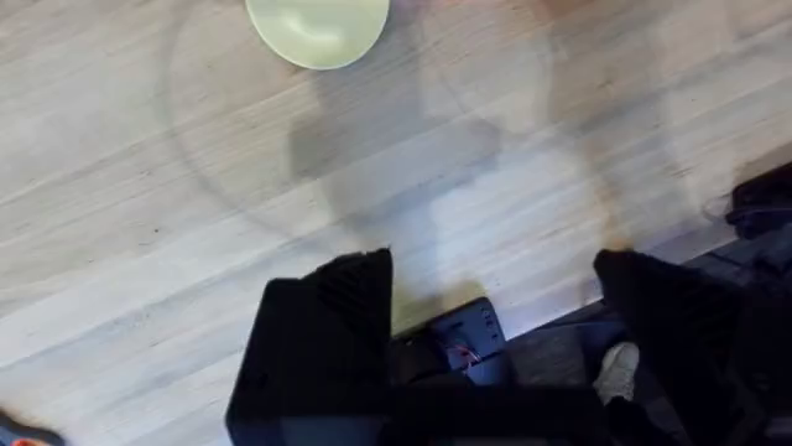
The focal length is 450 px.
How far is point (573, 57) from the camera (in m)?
0.42
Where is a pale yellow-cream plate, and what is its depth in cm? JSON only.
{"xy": [318, 24], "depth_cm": 37.4}
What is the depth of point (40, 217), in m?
0.40
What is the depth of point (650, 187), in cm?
48.4
